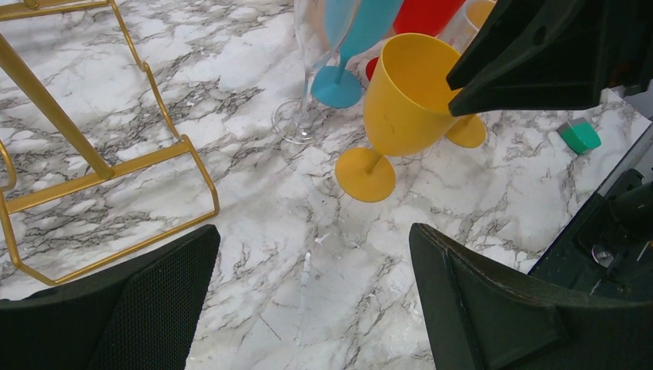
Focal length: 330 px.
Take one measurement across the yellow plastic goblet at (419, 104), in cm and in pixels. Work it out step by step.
Real span: about 18.0 cm
Edge pixels: (381, 200), (444, 42)
Apparent span = sqrt((444 - 381)^2 + (200 - 42)^2) = 170 px
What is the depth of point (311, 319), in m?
0.315
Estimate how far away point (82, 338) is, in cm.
6.6
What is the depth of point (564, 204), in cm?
45.0
